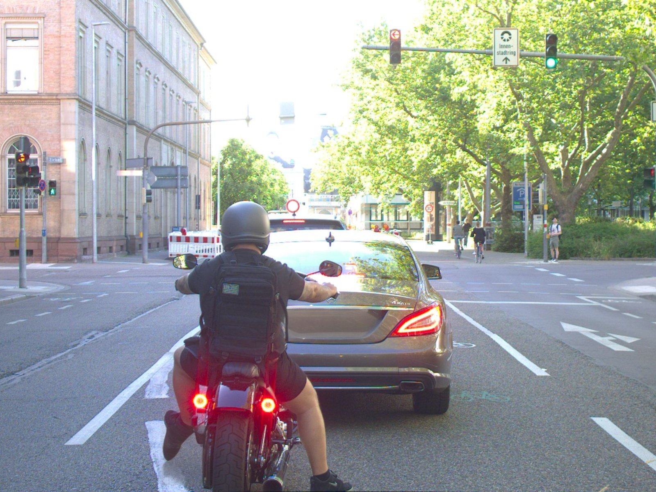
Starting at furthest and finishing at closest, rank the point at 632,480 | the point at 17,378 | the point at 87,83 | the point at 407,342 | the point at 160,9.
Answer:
the point at 160,9 > the point at 87,83 > the point at 17,378 > the point at 407,342 > the point at 632,480

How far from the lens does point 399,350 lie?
9892 mm

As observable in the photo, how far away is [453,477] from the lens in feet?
27.9

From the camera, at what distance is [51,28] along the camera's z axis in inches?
1995

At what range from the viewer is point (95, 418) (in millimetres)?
11082

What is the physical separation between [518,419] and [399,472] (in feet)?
8.71

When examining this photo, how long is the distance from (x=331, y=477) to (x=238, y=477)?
1021mm

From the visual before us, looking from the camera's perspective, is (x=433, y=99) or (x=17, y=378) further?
(x=433, y=99)

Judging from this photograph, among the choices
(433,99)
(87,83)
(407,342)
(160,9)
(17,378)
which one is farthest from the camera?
(433,99)

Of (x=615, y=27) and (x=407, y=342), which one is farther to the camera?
(x=615, y=27)

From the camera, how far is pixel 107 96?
2004 inches

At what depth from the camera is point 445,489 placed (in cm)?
809

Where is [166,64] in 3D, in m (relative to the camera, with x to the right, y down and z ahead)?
(-8.09, -9.00, 70.39)

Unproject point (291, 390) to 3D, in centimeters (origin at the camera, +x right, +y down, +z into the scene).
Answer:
(-19, 74, 722)

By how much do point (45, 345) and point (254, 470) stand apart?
38.5 ft

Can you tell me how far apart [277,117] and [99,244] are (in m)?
8.32

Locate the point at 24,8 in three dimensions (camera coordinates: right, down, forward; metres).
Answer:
(-10.92, -8.48, 50.58)

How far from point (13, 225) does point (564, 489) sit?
4451cm

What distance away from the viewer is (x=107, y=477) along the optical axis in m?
8.51

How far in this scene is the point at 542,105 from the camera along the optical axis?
60.6 metres

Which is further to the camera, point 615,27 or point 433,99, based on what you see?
point 433,99

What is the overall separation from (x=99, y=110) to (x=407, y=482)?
4586 centimetres

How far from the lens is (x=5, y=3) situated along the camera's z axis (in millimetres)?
50611
